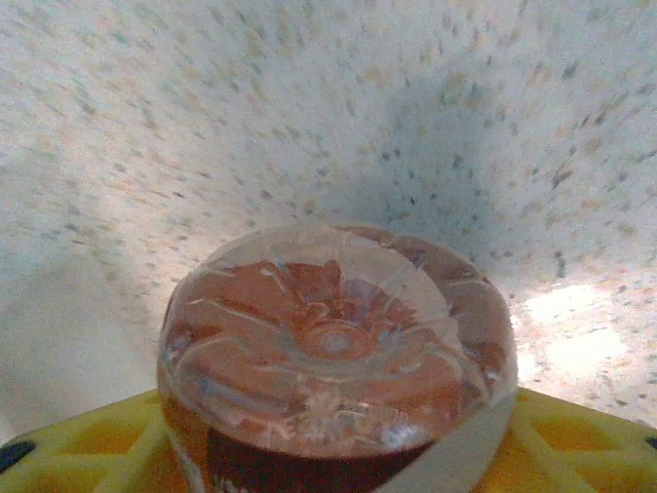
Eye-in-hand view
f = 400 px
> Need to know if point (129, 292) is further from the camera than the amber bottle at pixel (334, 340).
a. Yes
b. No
a.
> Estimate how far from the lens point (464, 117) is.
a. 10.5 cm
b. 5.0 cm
a.
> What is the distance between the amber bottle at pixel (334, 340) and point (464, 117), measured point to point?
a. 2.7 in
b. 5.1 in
a.
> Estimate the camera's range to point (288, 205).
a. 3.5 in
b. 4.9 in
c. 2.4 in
b.
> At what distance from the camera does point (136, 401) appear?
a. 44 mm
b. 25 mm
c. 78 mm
c.
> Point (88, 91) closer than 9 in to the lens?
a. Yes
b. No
a.
